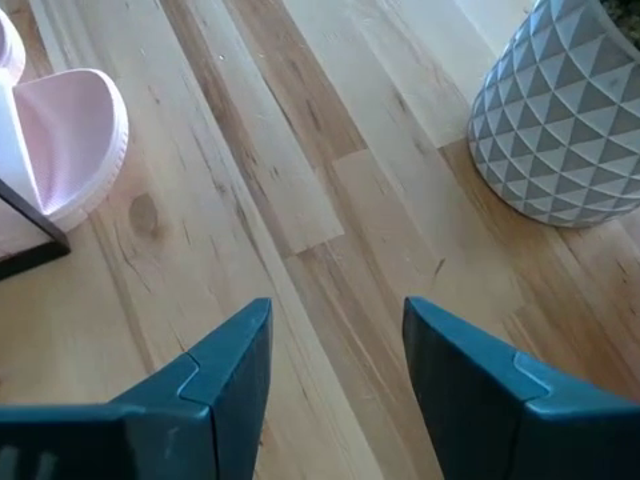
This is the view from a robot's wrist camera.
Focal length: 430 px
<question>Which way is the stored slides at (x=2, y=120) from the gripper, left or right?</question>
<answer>Left</answer>
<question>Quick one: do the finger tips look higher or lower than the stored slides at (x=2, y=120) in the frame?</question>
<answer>Lower</answer>
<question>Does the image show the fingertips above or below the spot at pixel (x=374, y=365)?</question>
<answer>Above</answer>
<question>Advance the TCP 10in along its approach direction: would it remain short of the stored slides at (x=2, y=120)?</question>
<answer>No</answer>
